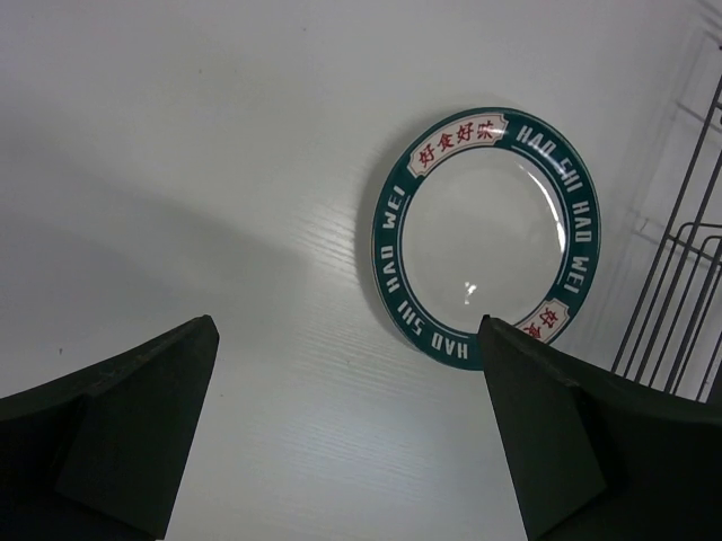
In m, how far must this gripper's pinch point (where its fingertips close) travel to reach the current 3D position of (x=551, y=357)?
0.069

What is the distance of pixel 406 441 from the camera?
1.046 feet

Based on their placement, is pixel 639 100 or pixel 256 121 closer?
pixel 256 121

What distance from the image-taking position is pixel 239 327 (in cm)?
27.7

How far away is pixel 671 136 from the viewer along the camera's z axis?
353mm

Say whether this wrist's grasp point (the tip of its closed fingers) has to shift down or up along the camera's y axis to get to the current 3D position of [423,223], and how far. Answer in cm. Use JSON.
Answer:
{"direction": "up", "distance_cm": 5.1}

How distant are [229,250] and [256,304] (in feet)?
0.123

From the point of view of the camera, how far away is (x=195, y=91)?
0.834ft

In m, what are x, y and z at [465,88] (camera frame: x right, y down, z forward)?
(0.068, -0.124, 0.299)

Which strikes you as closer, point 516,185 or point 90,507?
point 90,507

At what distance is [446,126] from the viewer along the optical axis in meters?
0.283

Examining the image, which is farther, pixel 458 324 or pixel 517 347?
pixel 458 324

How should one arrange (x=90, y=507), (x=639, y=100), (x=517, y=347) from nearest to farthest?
1. (x=90, y=507)
2. (x=517, y=347)
3. (x=639, y=100)

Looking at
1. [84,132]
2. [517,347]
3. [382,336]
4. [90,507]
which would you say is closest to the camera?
[90,507]

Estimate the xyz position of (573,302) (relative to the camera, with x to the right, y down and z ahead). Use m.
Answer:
(0.157, 0.024, 0.332)

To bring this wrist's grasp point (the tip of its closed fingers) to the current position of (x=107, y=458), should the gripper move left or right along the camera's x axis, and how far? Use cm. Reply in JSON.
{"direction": "left", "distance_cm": 4.4}

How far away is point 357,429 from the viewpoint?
12.08 inches

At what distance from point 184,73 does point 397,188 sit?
14.2 centimetres

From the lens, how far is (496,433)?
340mm

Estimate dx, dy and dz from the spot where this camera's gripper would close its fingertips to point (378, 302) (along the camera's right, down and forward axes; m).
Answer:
(0.016, 0.003, 0.151)

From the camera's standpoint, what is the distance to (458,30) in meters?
0.293

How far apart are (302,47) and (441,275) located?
171mm

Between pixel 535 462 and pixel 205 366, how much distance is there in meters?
0.098

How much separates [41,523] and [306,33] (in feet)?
0.887

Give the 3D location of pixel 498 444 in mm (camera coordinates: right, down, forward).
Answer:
(103, 135, 341)

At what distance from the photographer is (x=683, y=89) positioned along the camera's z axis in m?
0.351

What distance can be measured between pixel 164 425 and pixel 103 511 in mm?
26
